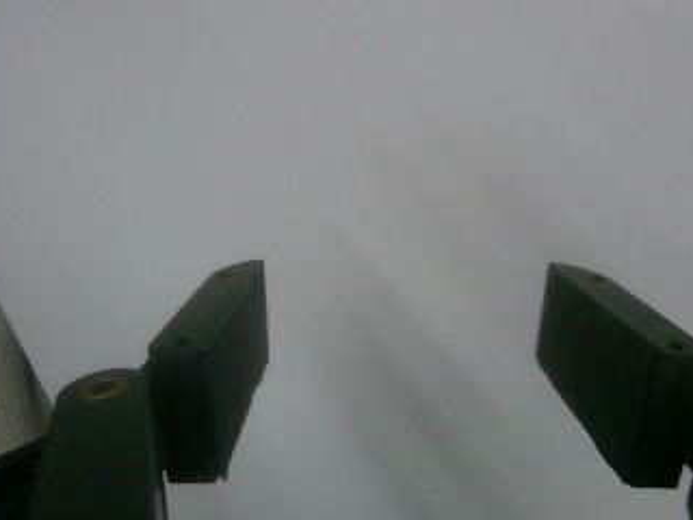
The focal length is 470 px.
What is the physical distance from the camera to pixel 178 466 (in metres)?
0.069

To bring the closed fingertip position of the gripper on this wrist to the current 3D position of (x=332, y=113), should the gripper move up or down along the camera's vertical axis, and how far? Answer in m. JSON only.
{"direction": "up", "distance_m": 0.068}

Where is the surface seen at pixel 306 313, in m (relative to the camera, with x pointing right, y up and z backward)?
(-0.014, -0.019, -0.168)

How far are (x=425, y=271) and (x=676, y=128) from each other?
0.430 ft

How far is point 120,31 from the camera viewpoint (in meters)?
0.219

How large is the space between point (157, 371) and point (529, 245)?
0.147 metres

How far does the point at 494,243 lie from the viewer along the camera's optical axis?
17.7cm

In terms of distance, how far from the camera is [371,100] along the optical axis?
202mm

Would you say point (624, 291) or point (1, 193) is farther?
point (1, 193)

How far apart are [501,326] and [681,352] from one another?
0.099m

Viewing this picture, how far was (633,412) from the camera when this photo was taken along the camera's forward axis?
0.232 feet

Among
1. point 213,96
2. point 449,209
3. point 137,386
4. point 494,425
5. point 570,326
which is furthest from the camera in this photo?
point 213,96

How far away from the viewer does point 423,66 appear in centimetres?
20.9

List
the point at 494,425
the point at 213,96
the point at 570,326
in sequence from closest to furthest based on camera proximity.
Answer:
the point at 570,326 → the point at 494,425 → the point at 213,96

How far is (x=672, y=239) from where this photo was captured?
0.582ft

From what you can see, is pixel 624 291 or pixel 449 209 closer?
pixel 624 291

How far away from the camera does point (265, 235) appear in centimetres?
17.9

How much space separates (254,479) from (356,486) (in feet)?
0.104

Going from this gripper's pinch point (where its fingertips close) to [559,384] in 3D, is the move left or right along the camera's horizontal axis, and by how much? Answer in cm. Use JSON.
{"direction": "right", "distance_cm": 3.0}

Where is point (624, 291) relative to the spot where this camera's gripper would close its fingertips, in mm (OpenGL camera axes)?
(39, 1, 27)

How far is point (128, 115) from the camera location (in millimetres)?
200

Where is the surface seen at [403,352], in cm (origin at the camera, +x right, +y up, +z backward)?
(2.0, -3.2, -16.2)

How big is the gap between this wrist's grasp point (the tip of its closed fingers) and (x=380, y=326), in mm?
56

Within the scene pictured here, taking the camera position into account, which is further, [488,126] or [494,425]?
[488,126]

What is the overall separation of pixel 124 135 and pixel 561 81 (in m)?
0.190

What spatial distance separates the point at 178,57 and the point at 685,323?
0.232 metres

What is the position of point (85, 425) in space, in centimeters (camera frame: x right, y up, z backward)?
(-3.2, -2.1, -5.9)
